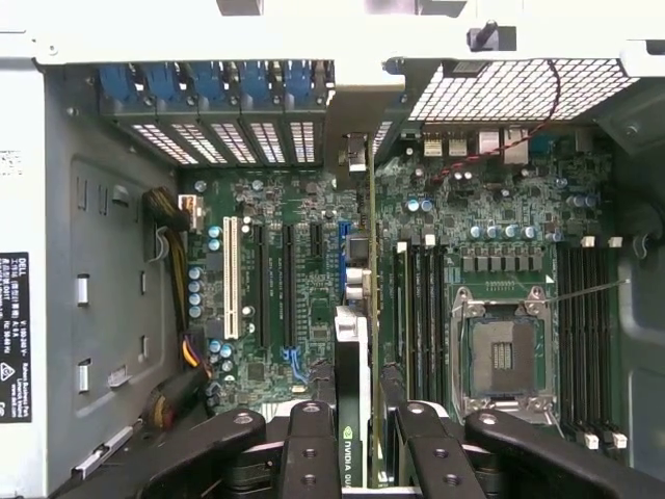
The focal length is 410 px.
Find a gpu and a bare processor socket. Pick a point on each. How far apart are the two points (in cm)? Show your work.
Gpu: at (353, 343), depth ≈ 13.3 cm
Bare processor socket: at (502, 353), depth ≈ 30.0 cm
Offset in the image plane ≈ 12.7 cm
Depth offset = 30.0 − 13.3 = 16.7 cm
Straight-line distance = √(offset in the image plane² + depth offset²) = √(12.7² + 16.7²) = 21.0 cm
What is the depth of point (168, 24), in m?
0.151
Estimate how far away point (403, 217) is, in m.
0.303
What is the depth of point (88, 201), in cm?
18.4
